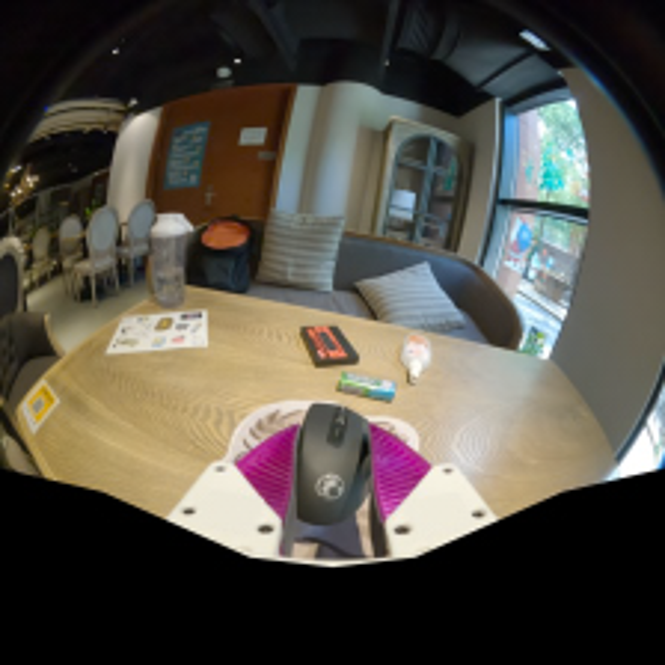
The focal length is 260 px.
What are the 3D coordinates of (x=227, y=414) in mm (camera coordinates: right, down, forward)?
(-142, 110, 315)

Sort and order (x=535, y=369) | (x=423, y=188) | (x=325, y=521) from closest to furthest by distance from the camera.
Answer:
(x=325, y=521) < (x=535, y=369) < (x=423, y=188)

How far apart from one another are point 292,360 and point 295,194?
264.3 centimetres

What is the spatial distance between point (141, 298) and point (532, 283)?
11.988ft

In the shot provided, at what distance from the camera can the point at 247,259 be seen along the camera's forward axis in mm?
1372

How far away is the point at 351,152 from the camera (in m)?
2.209

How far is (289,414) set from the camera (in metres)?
0.338

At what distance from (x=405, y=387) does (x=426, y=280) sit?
1.095m

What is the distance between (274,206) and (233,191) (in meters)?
0.649

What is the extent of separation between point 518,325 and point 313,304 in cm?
103.2

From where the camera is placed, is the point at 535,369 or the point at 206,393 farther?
the point at 535,369

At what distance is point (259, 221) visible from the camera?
4.798 ft

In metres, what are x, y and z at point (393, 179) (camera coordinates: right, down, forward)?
(0.564, -1.420, 2.085)

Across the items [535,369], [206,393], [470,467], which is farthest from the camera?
[535,369]

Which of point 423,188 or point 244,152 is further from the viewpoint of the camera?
point 244,152

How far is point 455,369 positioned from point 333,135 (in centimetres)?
259.6

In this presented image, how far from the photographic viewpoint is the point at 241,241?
1.310 metres

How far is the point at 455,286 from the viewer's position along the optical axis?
146.4 centimetres

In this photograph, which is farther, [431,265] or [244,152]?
[244,152]

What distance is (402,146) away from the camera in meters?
1.867

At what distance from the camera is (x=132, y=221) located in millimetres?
2202

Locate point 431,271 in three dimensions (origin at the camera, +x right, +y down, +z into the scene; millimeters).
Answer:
(594, -360, 1457)

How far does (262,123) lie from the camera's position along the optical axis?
7.135 ft
